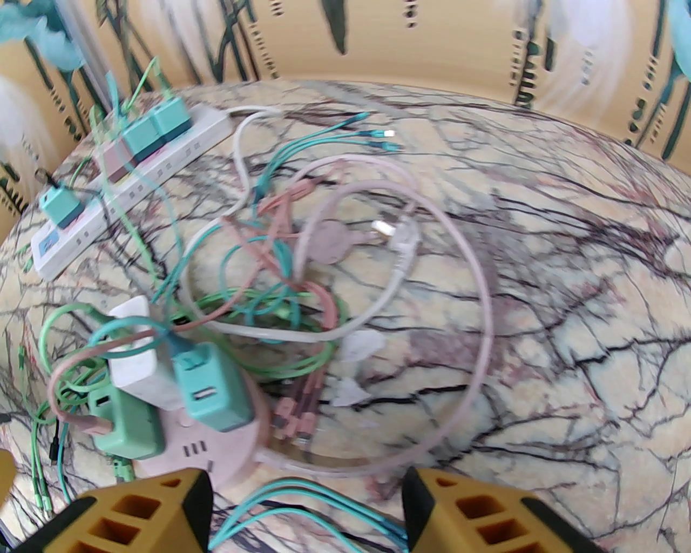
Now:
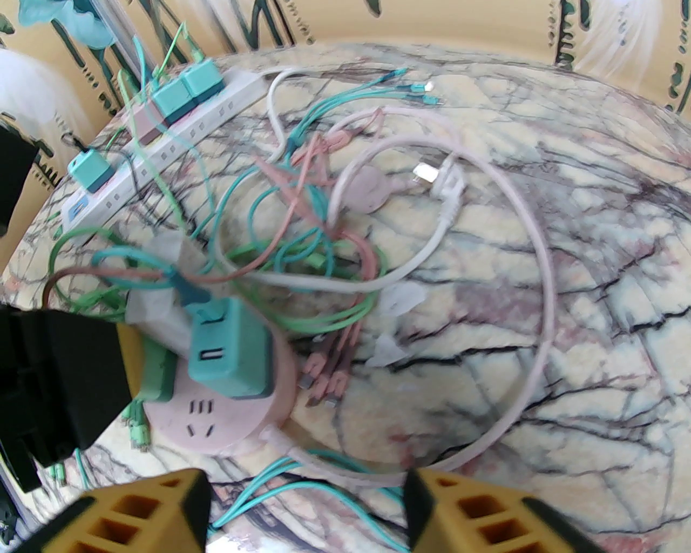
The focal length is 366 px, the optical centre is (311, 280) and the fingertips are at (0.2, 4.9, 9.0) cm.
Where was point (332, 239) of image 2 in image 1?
[297, 290]
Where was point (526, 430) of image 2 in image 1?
[476, 457]
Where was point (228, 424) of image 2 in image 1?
[220, 457]
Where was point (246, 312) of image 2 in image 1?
[222, 357]
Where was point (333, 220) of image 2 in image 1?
[298, 277]
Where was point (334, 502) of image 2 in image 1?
[310, 524]
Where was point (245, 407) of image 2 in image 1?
[234, 437]
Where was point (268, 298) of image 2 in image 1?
[239, 344]
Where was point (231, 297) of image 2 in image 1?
[208, 344]
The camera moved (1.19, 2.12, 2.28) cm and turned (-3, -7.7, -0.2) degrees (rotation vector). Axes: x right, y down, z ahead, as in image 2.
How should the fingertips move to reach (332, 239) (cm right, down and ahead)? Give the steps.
Same point in image 1: (297, 290)
Lens distortion: small
Corrected for the turn = (297, 290) rotated by (3, 7.7, 0.2) degrees = (346, 271)
Parallax in y = 271 - 239 = 32 px
Pixels from centre = 271 - 280 = -9 px
Depth = (focal length · move down - pixels from centre · move ahead) / parallax = (366 · 2.12 - (-9) · 2.28) / 32 = (775.92 - (-20.52)) / 32 = 796.44 / 32 = 24.9 cm
Right of the camera = (x - centre x) · depth / focal length = (332 - 311) · 24.9 / 366 = 1.4 cm
Down from the camera = (y - centre y) · depth / focal length = (239 - 280) · 24.9 / 366 = -2.8 cm
Offset = (right, down, depth) - fingertips = (1.4, -2.8, 24.9) - (0.2, 4.9, 9.0) = (1.2, -7.7, 15.9) cm
Would closing now pinch that exact spot? no
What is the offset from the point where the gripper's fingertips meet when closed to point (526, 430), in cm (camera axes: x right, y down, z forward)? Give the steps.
Same point in image 1: (476, 457)
Lens distortion: too large to triangulate
Depth ≈ 16.0 cm
Right of the camera ≈ 11.9 cm
Down from the camera ≈ 8.3 cm
Offset = (right, down, depth) - fingertips = (11.9, 8.3, 16.0) - (0.2, 4.9, 9.0) = (11.7, 3.4, 7.0) cm
Would closing now pinch that exact spot? no
